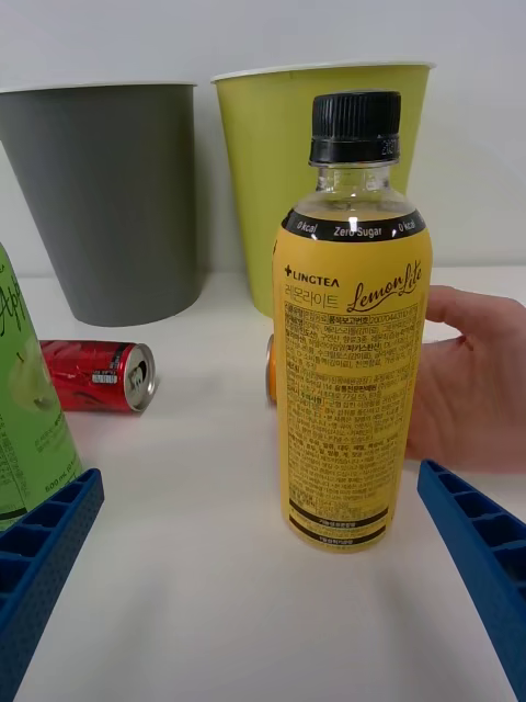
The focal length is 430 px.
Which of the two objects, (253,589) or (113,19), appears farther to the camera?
(113,19)

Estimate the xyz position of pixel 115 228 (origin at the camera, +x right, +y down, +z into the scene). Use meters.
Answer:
(-0.142, -0.120, 0.416)

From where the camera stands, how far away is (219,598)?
0.688ft

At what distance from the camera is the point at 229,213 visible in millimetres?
551

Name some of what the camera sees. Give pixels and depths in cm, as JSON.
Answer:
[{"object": "yellow-labelled plastic bottle", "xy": [350, 362], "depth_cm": 15.5}, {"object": "red can", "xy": [95, 373], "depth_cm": 31.4}, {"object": "green-labelled bottle", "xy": [23, 406], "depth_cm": 21.2}, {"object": "light green bin", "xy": [290, 159], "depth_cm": 36.5}, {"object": "gray bin", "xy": [106, 199], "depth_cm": 39.9}]

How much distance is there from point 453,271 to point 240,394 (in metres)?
0.38

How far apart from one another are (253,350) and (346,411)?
10.05 inches

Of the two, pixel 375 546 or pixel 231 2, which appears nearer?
pixel 375 546

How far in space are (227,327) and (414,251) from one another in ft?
1.10

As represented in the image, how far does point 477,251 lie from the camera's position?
574mm

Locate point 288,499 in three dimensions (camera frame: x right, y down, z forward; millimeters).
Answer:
(13, 73, 213)

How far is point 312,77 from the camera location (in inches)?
12.73

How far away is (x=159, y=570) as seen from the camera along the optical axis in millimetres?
224

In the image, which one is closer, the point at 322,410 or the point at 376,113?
the point at 376,113

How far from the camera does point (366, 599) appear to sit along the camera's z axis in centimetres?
20.5

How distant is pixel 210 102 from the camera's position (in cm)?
48.6

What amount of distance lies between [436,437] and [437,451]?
0.01 m

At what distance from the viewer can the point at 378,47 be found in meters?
0.46
